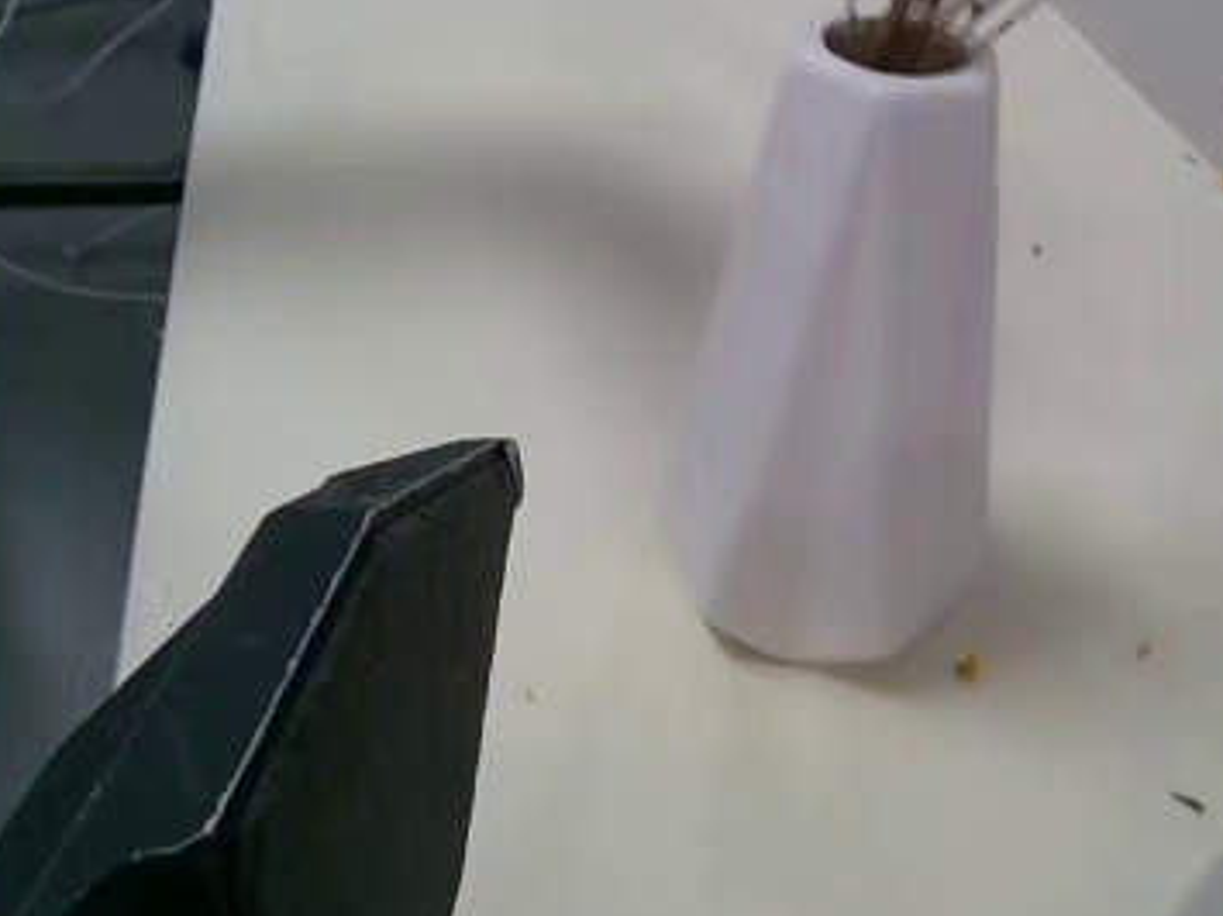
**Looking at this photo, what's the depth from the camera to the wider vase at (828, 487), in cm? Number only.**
29.4

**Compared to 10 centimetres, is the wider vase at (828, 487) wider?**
No.

